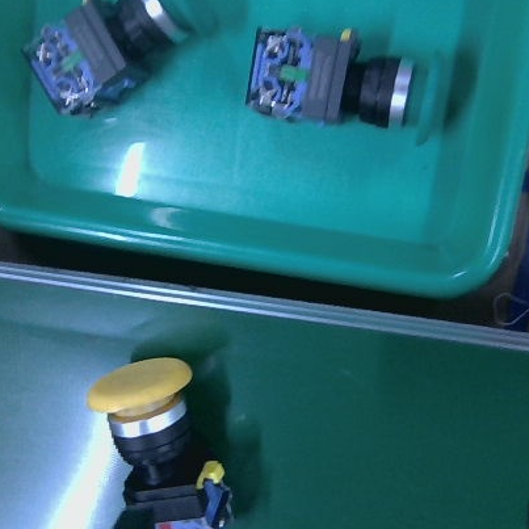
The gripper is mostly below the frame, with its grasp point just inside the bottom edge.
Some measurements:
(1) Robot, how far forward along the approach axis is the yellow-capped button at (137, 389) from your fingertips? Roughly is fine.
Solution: about 6cm
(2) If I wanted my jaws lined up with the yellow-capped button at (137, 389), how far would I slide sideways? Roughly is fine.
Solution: left by 7cm
